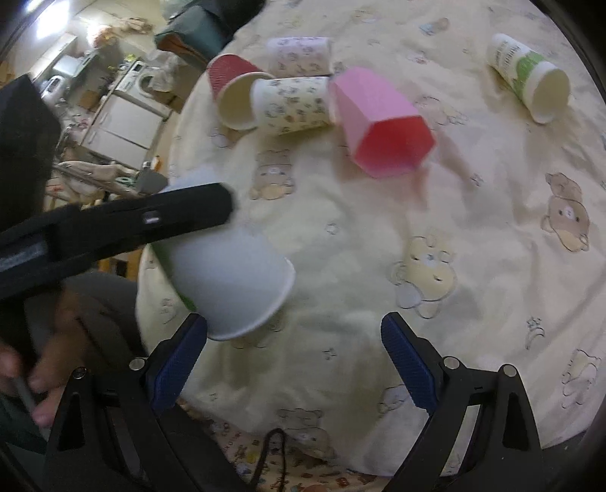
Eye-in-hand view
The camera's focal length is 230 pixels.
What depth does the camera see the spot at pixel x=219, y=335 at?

about 11.2 centimetres

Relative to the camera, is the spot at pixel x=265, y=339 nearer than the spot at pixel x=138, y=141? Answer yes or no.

yes

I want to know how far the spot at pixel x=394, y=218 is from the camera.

about 15.9 centimetres

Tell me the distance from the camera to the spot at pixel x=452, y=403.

about 4.7 centimetres

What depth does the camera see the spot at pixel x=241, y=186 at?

about 25.6 centimetres

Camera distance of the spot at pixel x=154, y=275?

about 25.4 centimetres

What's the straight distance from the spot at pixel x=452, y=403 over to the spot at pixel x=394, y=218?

about 13.5 centimetres

